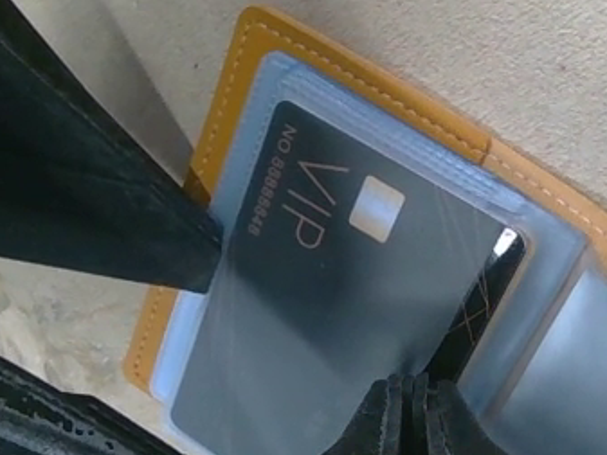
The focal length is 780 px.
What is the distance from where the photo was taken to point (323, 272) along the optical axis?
0.157m

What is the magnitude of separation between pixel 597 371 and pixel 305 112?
0.238 ft

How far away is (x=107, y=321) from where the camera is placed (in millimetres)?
221

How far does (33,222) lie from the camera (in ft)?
0.537

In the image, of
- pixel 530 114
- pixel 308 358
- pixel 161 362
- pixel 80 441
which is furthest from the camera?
pixel 161 362

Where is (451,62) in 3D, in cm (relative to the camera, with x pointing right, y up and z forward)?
(2.8, 3.1, 14.5)

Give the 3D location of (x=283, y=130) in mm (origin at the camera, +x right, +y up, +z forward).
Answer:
(-3, 19, 155)

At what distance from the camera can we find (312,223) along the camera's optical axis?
0.156 m

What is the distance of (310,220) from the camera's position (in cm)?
15.6

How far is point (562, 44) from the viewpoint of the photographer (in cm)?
13.1

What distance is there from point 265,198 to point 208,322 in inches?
1.32

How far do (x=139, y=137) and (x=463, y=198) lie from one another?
9.2 centimetres

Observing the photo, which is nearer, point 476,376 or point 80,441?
point 80,441

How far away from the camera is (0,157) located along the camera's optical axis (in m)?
0.154

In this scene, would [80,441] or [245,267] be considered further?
[245,267]

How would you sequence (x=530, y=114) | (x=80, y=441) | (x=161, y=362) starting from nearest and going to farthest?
(x=80, y=441), (x=530, y=114), (x=161, y=362)

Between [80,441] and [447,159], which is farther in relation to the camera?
[447,159]

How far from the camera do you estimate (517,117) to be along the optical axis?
0.139 m

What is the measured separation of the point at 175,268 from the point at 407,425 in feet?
0.237

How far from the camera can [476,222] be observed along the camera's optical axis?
13.8cm

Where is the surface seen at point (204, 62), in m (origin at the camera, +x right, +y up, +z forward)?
(-0.021, 0.037, 0.181)

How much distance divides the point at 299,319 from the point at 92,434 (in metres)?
0.054
